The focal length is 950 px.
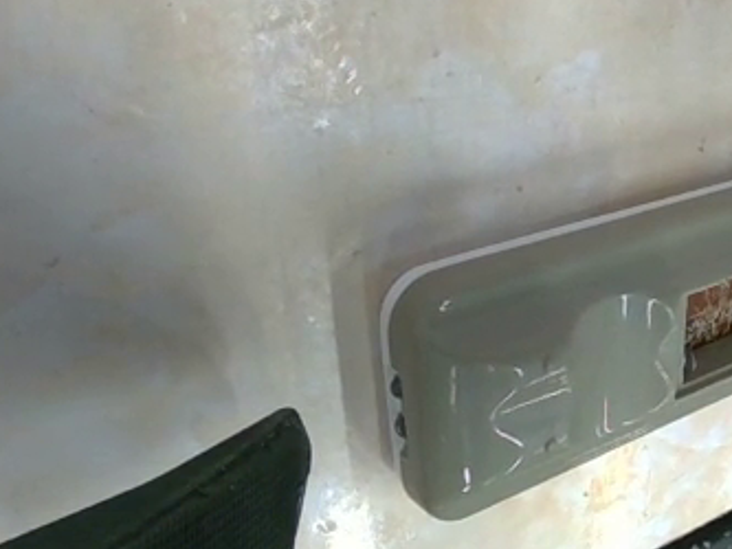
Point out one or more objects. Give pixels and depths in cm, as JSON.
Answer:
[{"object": "matt grey plastic remote control", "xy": [577, 359], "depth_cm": 17.2}]

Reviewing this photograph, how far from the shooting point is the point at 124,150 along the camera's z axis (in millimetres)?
146

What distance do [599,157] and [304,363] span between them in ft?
0.230

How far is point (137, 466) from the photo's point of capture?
163mm

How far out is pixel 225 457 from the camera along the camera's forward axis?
0.125m

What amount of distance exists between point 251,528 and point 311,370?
0.159 ft

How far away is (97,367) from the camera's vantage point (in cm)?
15.5

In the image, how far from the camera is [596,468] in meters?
0.217

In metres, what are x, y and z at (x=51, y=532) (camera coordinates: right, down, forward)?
(-0.030, 0.026, 0.103)

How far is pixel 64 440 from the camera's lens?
0.157 meters

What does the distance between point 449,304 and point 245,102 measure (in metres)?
0.045

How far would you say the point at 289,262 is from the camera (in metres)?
0.164

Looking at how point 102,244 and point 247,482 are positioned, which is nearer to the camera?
point 247,482

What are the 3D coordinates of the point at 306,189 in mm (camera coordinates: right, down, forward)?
(-9, -14, 161)

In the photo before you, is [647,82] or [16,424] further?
[647,82]

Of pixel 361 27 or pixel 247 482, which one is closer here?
pixel 247 482

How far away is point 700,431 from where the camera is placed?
23.1 cm

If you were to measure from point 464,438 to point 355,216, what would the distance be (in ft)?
0.140
